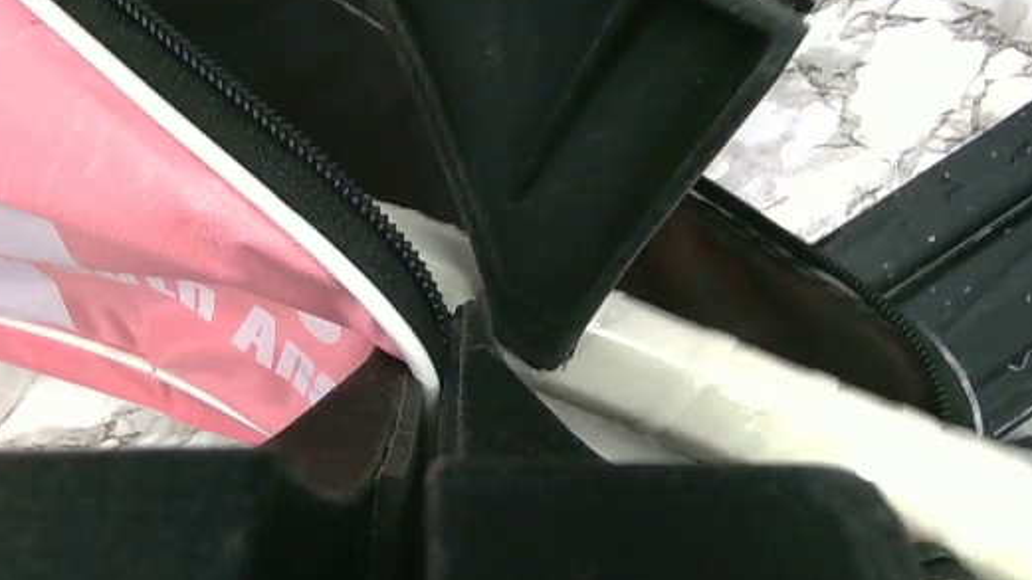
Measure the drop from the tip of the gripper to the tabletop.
121 mm
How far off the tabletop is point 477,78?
141 mm
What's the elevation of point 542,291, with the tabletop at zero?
128 mm
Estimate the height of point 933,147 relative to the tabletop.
0 mm
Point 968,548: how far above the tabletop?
133 mm
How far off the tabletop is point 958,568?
133 mm
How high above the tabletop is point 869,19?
0 mm
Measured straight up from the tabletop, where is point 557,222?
135 mm
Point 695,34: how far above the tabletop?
157 mm
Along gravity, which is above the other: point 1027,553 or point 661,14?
Point 661,14
